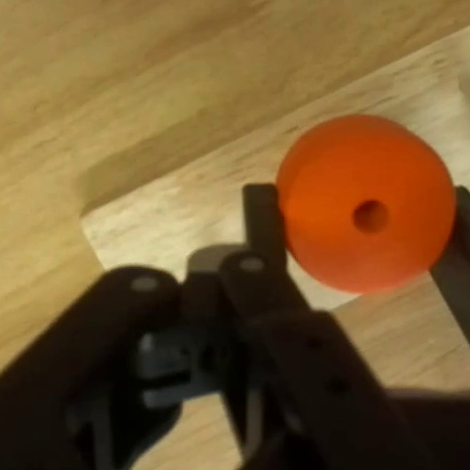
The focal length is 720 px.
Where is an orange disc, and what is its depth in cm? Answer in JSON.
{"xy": [366, 193], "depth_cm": 15.0}
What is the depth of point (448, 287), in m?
0.157
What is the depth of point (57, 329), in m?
0.106
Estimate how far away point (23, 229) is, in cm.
20.1
